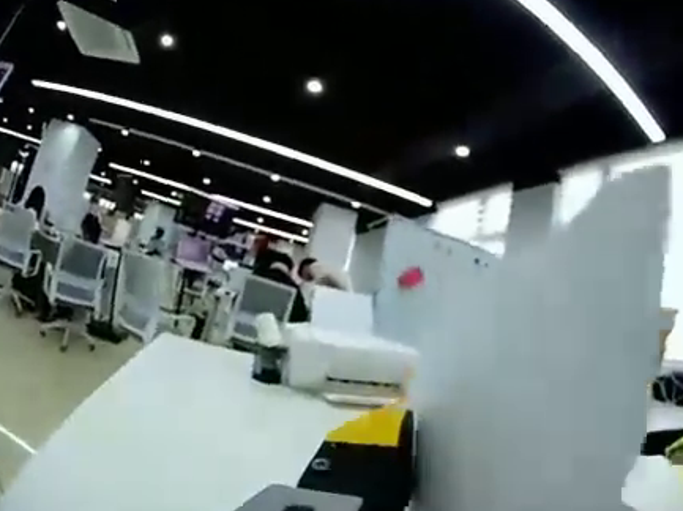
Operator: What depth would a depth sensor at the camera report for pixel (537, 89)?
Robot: 220 centimetres
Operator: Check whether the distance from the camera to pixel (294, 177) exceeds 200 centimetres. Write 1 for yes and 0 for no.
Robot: 1
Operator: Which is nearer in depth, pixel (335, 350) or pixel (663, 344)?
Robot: Pixel (335, 350)
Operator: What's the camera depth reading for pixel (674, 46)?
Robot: 100 centimetres
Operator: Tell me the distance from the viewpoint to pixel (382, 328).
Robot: 121 centimetres
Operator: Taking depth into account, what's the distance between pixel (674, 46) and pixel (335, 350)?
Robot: 268 centimetres
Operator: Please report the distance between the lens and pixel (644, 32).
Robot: 108 centimetres
